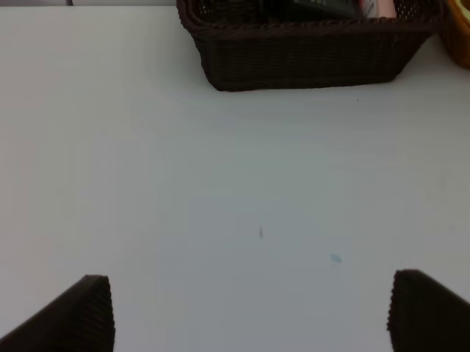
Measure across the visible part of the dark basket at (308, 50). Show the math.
Actual size ≈ 25.1 cm
Edge pixels: (196, 45), (420, 45)
Size in the image = 420 - 196 = 224 px
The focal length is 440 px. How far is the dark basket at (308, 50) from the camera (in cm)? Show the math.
Distance = focal length × actual size / size in the image = 440 × 25.1 / 224 = 49.3 cm
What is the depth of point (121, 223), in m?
0.423
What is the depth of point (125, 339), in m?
0.362
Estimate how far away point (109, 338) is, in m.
0.119
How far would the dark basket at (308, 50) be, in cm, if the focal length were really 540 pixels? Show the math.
Distance = focal length × actual size / size in the image = 540 × 25.1 / 224 = 60.5 cm
